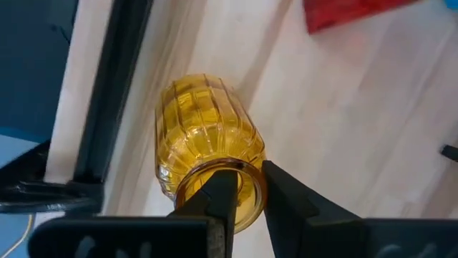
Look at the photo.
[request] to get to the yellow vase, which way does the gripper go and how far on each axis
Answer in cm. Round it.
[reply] Roughly 2 cm to the left, 2 cm up and 1 cm back.
